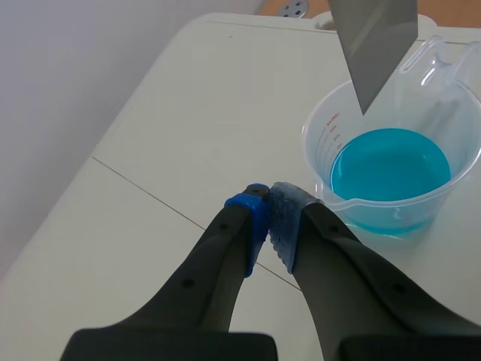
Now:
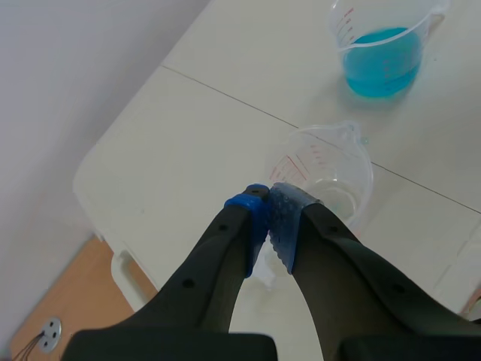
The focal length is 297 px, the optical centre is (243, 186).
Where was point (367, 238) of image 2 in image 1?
out of view
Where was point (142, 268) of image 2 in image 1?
out of view
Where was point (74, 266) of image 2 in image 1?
out of view
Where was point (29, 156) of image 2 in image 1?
out of view
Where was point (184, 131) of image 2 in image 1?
[125, 261]
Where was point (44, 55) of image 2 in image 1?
out of view
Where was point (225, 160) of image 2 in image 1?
hidden
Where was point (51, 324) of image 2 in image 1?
out of view
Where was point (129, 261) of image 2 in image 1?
out of view
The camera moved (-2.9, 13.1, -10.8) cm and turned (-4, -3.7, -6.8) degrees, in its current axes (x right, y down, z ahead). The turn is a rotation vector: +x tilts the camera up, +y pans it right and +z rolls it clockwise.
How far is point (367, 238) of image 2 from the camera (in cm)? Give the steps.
Same point in image 1: out of view, so can't triangulate
Depth ≈ 28.1 cm
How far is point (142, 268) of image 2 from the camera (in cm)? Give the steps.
Same point in image 1: out of view, so can't triangulate
Depth ≈ 38.4 cm
